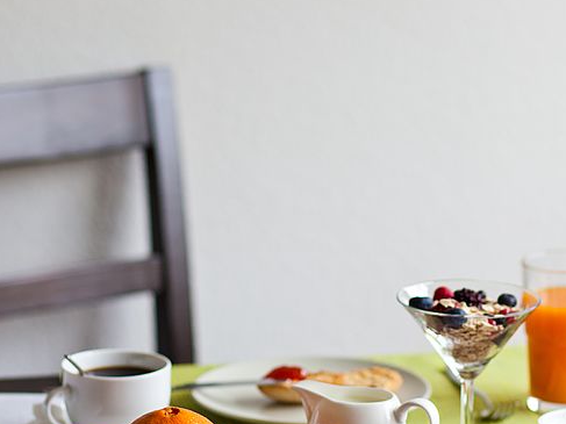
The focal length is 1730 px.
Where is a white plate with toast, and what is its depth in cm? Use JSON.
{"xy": [273, 410], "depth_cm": 157.7}
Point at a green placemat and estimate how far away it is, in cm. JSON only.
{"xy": [442, 394], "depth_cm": 166.0}
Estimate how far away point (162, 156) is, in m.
2.050
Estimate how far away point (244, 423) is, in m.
1.574
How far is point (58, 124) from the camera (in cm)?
197.3
